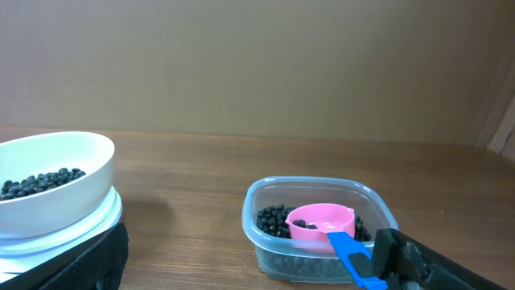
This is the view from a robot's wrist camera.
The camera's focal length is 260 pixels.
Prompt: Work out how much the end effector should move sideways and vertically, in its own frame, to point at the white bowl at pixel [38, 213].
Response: The gripper should go 0.215 metres to the left and 0.097 metres down.

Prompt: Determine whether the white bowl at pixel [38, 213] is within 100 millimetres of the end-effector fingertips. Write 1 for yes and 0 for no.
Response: 0

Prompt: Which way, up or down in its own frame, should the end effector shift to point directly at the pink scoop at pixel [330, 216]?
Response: For pointing at the pink scoop at pixel [330, 216], the required vertical shift in the tool frame is down.

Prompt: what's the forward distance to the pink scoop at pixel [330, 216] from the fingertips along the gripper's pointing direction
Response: Estimated 0.184 metres.

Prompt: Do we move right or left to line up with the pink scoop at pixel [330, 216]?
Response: The pink scoop at pixel [330, 216]? right.

